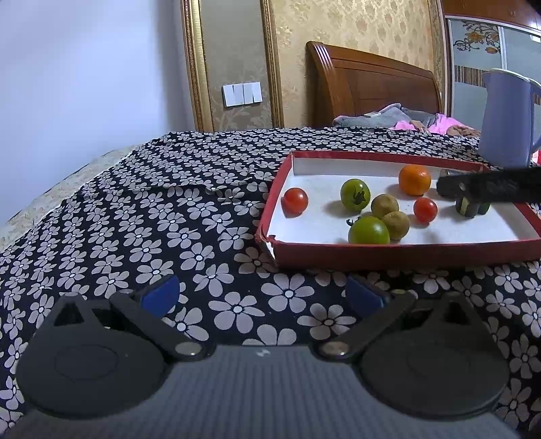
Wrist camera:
Input: Who's closer to the camera, pixel (50,180) or pixel (343,105)? Answer in a sentence.
Output: Pixel (50,180) is closer to the camera.
Input: Where in the image do you see a red tray, and how far from the camera (in m)? It may not be in the frame, in which case answer "absent".
Output: (398,252), 0.164 meters
